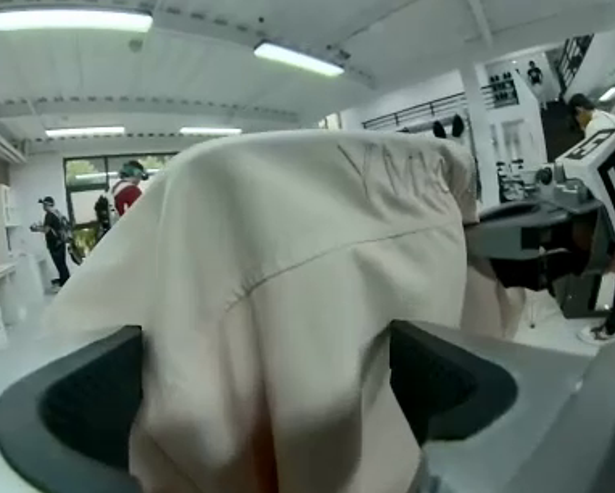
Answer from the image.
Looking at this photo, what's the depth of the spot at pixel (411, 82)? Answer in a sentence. The camera is 3.23 m from the spot at pixel (411, 82).
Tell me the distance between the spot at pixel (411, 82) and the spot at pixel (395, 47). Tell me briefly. About 0.80 m, straight-line.
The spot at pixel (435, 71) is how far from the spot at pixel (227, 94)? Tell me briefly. About 3.34 m, straight-line.
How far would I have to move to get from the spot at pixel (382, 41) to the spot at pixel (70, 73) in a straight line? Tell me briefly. Somewhere around 3.93 m.
